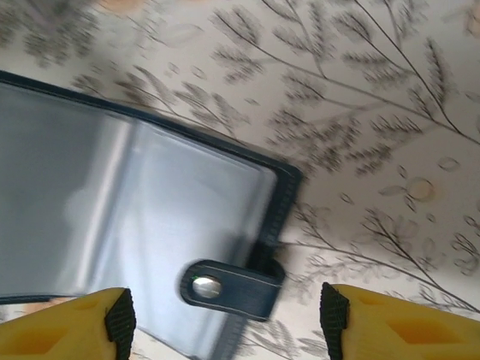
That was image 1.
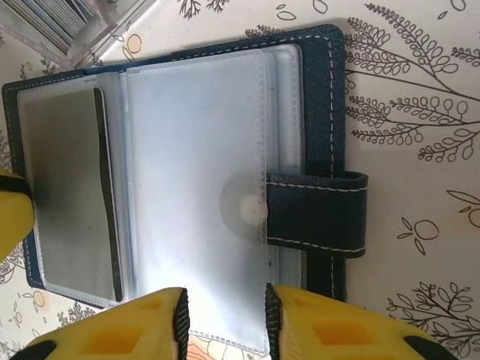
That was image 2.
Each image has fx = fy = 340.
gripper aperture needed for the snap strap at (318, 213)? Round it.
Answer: Approximately 0.03 m
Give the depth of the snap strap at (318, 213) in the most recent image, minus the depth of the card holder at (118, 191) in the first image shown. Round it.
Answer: -0.08 m
